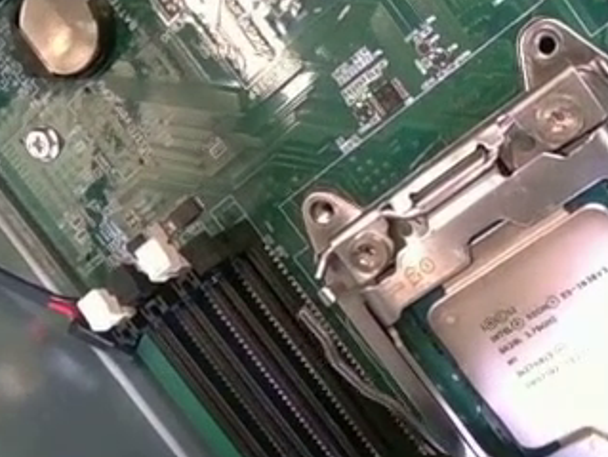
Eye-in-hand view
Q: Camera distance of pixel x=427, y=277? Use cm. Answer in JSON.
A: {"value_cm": 15.1}
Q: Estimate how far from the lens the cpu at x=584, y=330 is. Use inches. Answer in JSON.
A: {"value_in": 5.6}
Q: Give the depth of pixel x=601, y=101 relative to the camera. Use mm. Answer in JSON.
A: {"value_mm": 136}
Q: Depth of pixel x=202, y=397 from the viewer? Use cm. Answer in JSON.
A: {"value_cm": 18.0}
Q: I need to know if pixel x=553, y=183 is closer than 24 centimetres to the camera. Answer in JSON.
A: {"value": true}
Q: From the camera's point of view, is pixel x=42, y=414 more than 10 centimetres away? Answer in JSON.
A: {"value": true}
